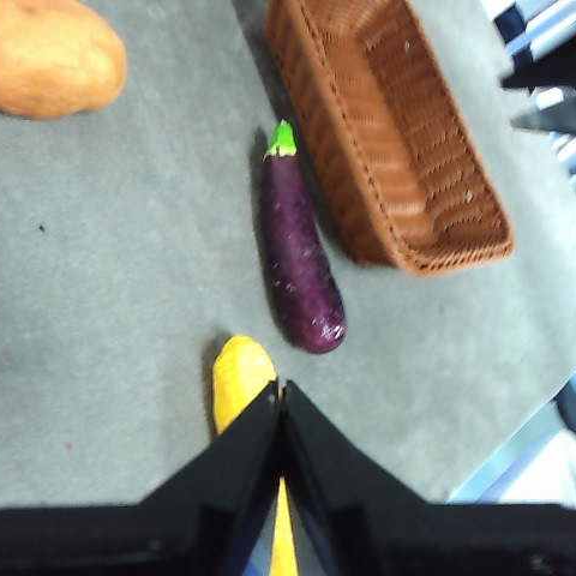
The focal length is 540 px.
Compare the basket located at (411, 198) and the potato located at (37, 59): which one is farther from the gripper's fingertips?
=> The basket.
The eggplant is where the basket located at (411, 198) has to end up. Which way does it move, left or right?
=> Left.
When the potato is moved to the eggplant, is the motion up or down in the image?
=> Down.
